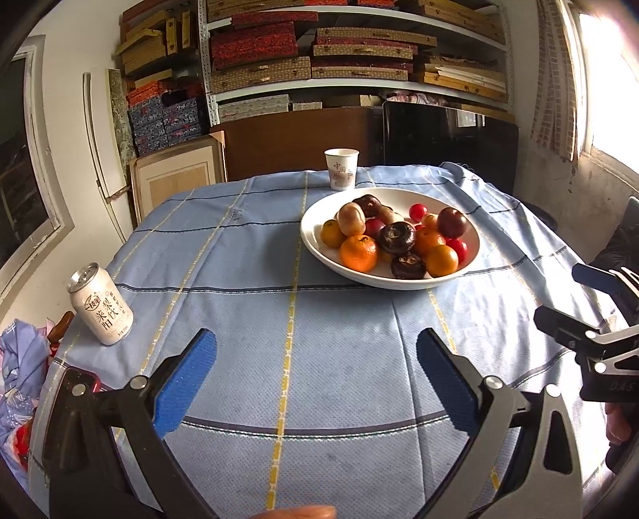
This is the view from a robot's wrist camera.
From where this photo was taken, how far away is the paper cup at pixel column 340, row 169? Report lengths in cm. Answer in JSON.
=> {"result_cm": 48.2}
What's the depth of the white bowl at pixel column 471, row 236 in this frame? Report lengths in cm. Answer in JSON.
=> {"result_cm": 29.6}
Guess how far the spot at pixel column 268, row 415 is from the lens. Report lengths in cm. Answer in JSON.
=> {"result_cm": 16.7}
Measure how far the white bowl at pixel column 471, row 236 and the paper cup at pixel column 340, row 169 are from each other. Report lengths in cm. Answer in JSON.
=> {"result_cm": 29.6}
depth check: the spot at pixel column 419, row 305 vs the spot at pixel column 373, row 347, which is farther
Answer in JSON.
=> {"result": "spot at pixel column 419, row 305"}
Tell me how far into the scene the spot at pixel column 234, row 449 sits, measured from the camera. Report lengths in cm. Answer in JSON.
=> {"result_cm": 14.1}
